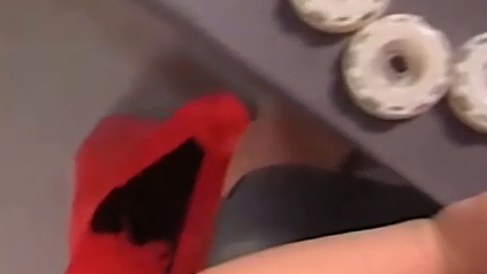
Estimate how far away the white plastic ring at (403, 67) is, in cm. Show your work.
Endpoints: (340, 67), (451, 67)
Actual size ≈ 7.3 cm
Size in pixels = 451 − 340 = 111 px
Focal length ≈ 700 px
Depth = focal length × actual size / size in pixels = 700 × 7.3 / 111 = 46.0 cm
